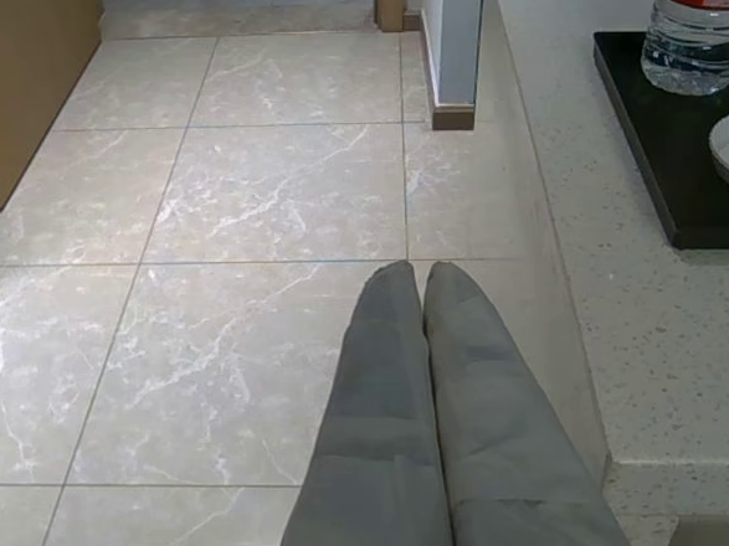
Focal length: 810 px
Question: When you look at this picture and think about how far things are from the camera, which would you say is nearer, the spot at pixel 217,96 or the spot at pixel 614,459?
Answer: spot at pixel 614,459

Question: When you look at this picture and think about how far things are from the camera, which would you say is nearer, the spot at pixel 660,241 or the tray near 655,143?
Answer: spot at pixel 660,241

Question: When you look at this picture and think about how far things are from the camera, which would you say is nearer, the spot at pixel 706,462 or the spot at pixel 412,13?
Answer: spot at pixel 706,462

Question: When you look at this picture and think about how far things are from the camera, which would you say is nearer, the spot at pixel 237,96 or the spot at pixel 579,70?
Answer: spot at pixel 579,70

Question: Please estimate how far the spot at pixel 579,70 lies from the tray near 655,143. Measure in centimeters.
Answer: 11.2

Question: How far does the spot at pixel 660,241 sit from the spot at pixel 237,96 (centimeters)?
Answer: 225.0

